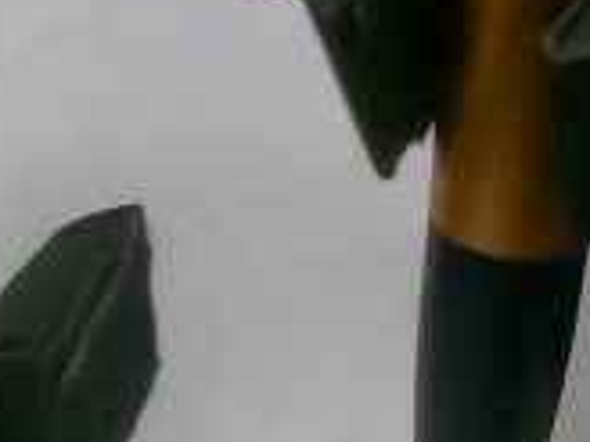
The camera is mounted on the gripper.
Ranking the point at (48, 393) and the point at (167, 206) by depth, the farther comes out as the point at (167, 206).
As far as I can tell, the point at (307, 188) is 33.8 cm from the camera.
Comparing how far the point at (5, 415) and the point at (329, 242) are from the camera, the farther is the point at (329, 242).
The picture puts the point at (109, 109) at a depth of 36.0 cm.
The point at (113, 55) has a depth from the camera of 39.9 cm.
